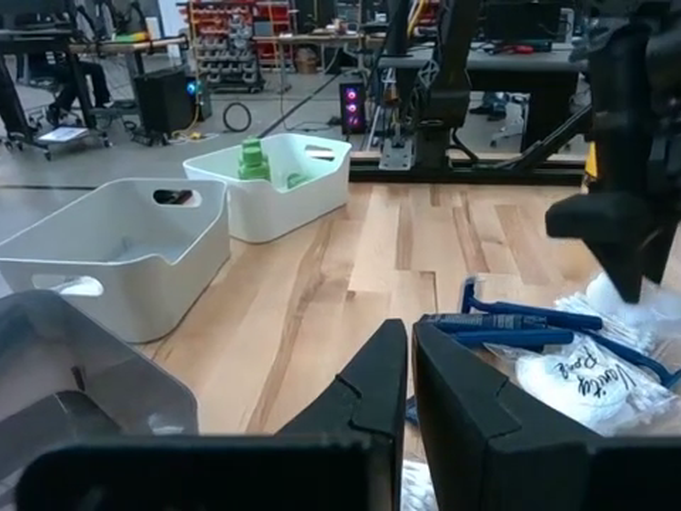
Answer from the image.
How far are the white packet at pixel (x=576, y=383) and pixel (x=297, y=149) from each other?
516 mm.

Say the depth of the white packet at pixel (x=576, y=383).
280 mm.

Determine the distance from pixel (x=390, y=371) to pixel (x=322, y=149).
612 mm.

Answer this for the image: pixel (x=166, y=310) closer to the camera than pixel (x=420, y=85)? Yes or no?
Yes.

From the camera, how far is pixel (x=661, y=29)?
278 mm.

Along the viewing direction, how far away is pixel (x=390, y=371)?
78 mm.

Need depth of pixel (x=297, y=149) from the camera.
686 mm.

